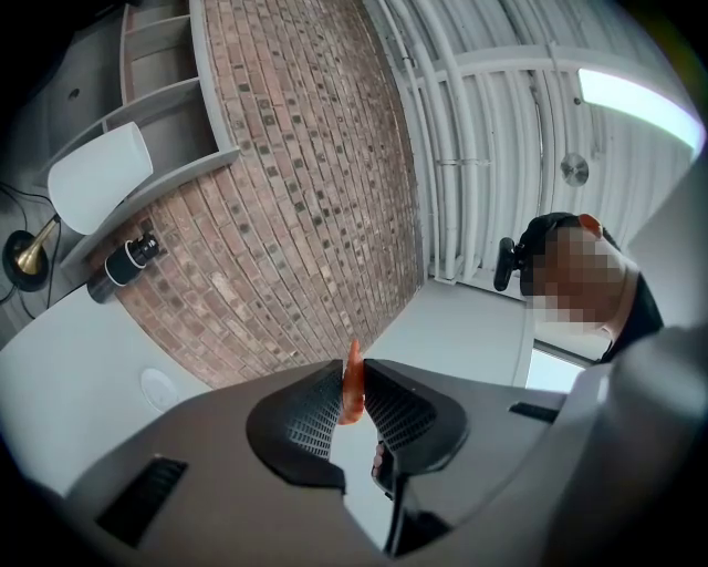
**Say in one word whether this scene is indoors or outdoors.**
Indoors

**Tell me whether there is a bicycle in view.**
No, there is no bicycle in view.

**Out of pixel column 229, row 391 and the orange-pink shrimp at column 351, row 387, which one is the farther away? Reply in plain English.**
Out of pixel column 229, row 391 and the orange-pink shrimp at column 351, row 387, the one further from the camera is the orange-pink shrimp at column 351, row 387.

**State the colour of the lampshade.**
The lampshade is white.

